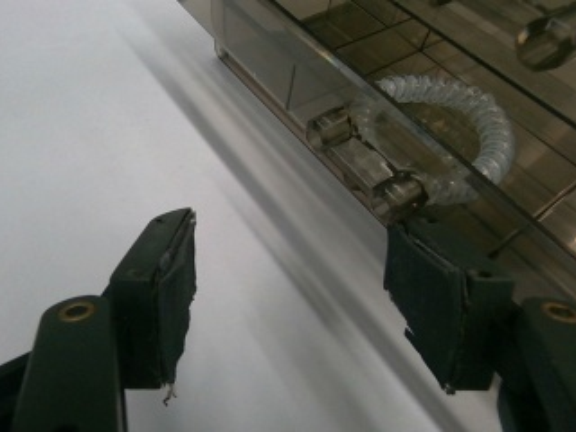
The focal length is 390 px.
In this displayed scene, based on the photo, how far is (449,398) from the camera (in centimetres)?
12.6

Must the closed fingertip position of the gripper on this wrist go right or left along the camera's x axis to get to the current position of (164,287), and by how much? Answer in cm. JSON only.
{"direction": "left", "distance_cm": 2.3}

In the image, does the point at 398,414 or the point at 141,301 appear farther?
the point at 398,414

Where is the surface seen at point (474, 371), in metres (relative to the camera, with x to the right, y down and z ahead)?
(0.034, 0.028, 0.074)

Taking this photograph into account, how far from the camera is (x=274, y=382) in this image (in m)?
0.12

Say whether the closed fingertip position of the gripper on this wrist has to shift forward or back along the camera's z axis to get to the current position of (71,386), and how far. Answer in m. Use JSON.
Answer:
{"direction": "back", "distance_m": 0.063}

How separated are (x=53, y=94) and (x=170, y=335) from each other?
0.15 metres

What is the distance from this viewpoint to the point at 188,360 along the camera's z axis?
4.81 inches

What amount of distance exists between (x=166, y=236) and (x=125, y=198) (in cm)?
7.9

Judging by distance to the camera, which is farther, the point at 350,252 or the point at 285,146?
the point at 285,146

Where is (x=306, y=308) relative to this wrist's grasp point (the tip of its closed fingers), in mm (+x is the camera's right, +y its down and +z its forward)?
(6, 26, 23)

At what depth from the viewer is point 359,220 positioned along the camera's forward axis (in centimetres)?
15.7

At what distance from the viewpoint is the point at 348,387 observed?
124 millimetres

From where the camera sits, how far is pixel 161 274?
7.0 cm

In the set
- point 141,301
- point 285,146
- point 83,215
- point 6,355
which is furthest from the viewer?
point 285,146

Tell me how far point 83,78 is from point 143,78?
0.03 metres

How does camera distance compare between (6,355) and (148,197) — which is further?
(148,197)

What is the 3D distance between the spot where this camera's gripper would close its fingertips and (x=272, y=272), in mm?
32

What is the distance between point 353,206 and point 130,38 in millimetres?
146

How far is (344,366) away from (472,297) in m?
0.07

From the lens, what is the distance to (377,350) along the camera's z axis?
0.431 feet

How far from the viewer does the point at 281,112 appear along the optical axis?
177mm

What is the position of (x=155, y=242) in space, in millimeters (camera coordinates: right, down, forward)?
(-28, 5, 80)

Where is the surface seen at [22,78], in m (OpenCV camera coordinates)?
(-0.127, -0.066, 0.177)

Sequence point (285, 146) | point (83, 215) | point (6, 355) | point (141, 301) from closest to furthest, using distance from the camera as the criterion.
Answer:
point (141, 301) → point (6, 355) → point (83, 215) → point (285, 146)

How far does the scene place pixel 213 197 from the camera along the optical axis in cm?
15.5

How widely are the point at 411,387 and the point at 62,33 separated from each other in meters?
0.23
